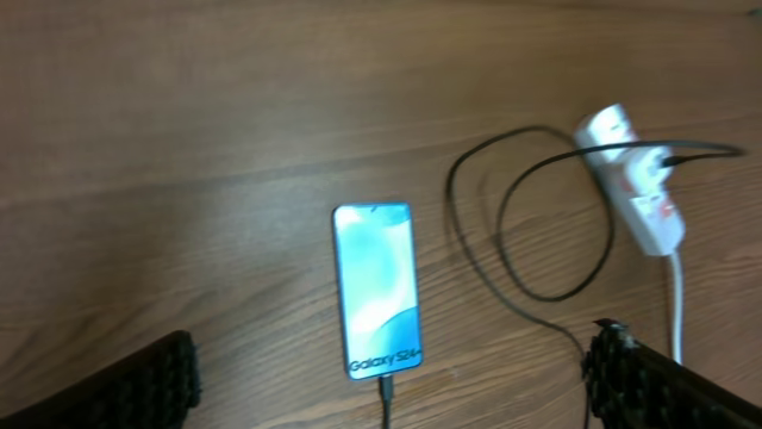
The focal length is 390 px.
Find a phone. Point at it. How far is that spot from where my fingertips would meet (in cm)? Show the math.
Where the fingertips would meet: at (378, 352), depth ≈ 9.5 cm
Phone: at (372, 224), depth ≈ 36.0 cm
Ahead = object depth - fingertip depth = 36.0 - 9.5 = 26.5 cm
Right of the fingertips ≈ -0.8 cm
Down from the fingertips ≈ -2.5 cm
Distance = sqrt(ahead^2 + right^2 + down^2) = sqrt(26.5^2 + (-0.8)^2 + (-2.5)^2) = 26.6 cm
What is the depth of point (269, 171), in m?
0.337
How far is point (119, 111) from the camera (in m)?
0.297
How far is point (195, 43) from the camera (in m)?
0.321
